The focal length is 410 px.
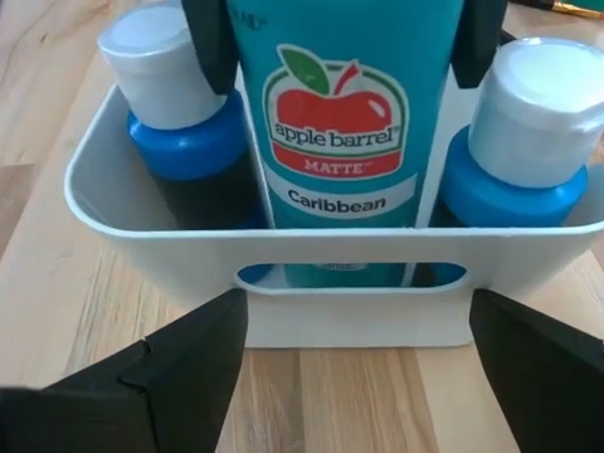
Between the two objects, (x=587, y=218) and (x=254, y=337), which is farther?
(x=254, y=337)

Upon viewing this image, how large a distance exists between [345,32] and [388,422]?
0.123 metres

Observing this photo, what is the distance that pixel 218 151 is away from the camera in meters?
0.109

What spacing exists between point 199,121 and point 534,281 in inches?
3.68

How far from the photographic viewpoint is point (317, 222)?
106 mm

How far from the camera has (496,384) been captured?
9.1cm

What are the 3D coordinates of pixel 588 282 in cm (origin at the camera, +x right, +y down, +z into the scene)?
(11.9, 2.3, 16.0)

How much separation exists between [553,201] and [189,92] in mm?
87

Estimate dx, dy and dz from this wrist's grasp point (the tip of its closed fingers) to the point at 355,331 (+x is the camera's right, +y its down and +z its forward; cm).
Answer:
(0.0, 1.5, 2.7)

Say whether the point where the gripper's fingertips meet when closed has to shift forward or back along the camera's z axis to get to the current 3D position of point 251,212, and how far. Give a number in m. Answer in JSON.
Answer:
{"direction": "forward", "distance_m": 0.024}

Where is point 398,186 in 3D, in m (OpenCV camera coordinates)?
(0.023, -0.010, 0.097)

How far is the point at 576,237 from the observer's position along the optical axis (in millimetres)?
78

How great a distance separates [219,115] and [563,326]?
3.69 inches

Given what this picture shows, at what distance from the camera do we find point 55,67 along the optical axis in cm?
29.0

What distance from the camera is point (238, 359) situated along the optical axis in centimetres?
9.6

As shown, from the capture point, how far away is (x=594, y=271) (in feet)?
0.534

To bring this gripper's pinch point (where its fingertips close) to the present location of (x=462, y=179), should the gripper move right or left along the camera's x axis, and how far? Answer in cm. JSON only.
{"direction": "right", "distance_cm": 2.0}

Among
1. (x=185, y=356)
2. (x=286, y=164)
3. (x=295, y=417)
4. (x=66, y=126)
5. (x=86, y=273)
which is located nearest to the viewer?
(x=185, y=356)

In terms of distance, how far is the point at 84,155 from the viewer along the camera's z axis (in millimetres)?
107

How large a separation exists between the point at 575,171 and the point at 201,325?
0.278 ft

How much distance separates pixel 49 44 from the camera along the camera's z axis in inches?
12.21

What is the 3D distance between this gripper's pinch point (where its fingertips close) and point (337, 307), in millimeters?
12

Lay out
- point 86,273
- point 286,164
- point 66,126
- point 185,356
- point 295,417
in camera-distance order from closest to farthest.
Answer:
1. point 185,356
2. point 286,164
3. point 295,417
4. point 86,273
5. point 66,126

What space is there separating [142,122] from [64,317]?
0.106 metres

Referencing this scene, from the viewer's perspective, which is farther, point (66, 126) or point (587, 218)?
point (66, 126)

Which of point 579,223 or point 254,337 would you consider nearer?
point 579,223

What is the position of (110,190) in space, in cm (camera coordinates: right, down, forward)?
(-5.2, -1.0, 11.5)
